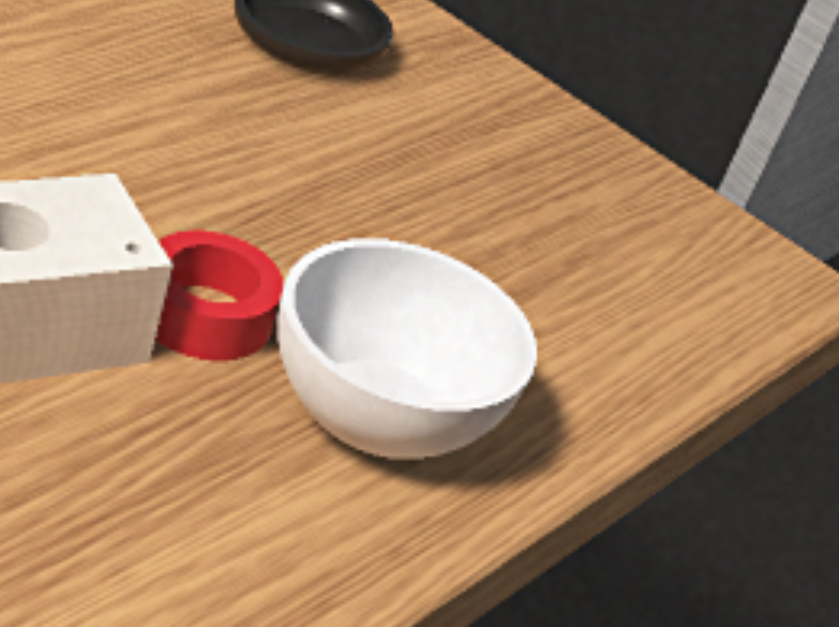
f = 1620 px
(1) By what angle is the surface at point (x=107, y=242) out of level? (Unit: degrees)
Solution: 0 degrees
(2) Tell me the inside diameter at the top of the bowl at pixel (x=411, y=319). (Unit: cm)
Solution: 8 centimetres
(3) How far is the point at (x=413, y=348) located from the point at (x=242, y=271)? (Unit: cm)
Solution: 7 centimetres
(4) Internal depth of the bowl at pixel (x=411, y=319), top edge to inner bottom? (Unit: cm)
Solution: 4 centimetres
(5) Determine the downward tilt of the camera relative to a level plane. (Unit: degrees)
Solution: 36 degrees
